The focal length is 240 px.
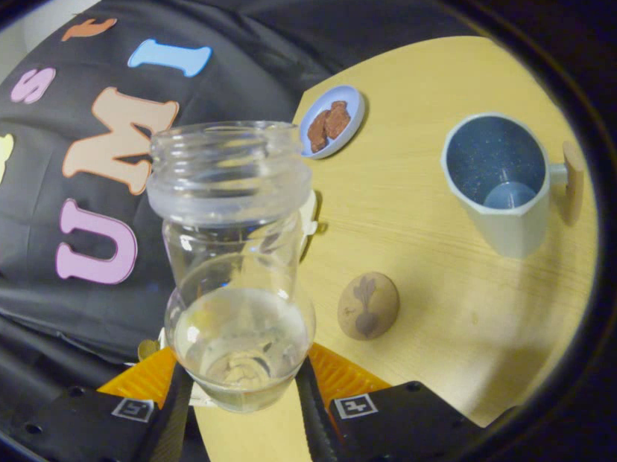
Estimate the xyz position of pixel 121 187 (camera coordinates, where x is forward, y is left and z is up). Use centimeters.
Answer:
(50.4, 48.5, 14.9)

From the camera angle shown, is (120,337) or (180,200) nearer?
(180,200)

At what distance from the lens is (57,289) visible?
16.77 inches

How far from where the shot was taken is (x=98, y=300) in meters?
0.504

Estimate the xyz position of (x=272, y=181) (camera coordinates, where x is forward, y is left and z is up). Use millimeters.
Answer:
(62, 9, 15)

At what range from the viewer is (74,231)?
0.448 meters

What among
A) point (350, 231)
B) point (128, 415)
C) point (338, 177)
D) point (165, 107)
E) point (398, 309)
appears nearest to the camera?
point (128, 415)

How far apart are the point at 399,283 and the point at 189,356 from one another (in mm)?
222

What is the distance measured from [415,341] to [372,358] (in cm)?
5.2

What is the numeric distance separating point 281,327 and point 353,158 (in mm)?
357

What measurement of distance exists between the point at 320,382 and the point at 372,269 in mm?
203

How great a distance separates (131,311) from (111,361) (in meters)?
0.275

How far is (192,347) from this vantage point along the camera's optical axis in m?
0.077

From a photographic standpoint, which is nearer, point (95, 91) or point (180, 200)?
point (180, 200)

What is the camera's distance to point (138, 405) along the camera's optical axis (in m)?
0.047

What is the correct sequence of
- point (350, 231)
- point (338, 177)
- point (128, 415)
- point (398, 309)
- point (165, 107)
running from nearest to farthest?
point (128, 415)
point (398, 309)
point (350, 231)
point (338, 177)
point (165, 107)

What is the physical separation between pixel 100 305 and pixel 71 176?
0.464m

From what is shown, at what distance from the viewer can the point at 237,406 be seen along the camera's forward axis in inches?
3.87

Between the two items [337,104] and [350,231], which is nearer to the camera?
[350,231]

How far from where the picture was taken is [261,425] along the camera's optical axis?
254 millimetres

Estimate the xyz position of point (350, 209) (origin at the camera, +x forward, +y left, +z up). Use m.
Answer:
(0.346, -0.061, 0.035)

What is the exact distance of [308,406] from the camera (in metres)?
0.078

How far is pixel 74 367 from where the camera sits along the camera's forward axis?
0.383 meters
